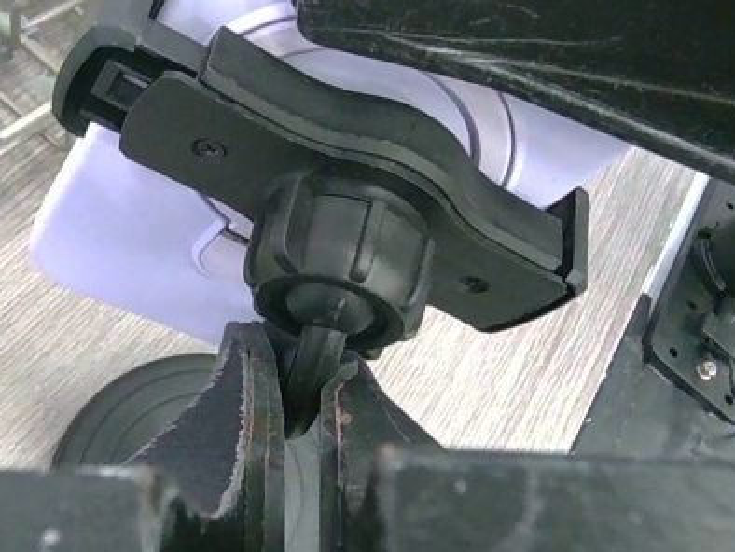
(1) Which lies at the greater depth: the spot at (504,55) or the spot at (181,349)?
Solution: spot at (181,349)
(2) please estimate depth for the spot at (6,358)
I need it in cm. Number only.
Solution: 27.3
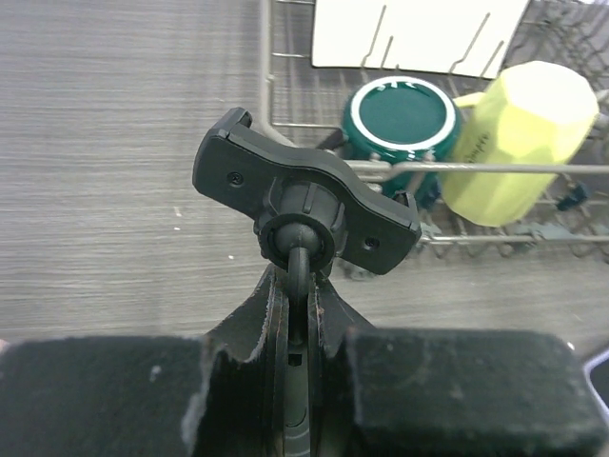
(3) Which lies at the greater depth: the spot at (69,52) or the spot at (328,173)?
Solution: spot at (69,52)
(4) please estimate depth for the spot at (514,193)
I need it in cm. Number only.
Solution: 28.1
